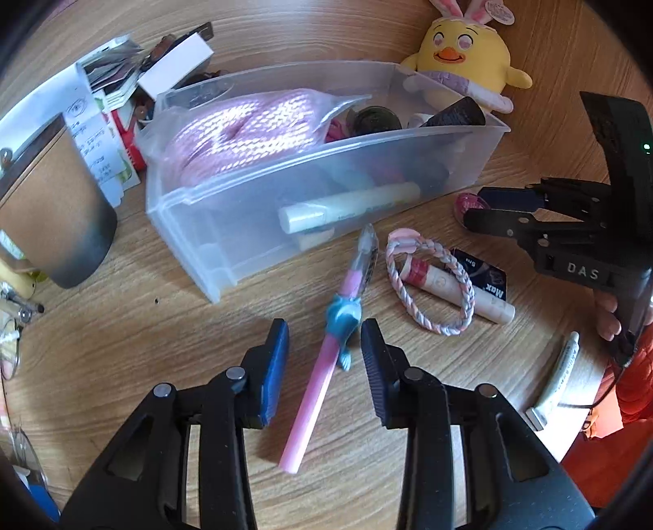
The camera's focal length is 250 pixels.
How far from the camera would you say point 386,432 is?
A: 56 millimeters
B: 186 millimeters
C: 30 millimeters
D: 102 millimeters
D
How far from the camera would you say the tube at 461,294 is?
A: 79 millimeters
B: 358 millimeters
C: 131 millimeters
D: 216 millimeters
C
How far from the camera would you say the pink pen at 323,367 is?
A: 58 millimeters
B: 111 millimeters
B
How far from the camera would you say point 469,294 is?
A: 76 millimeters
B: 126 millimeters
B
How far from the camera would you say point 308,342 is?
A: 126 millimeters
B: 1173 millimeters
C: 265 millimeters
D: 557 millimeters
A
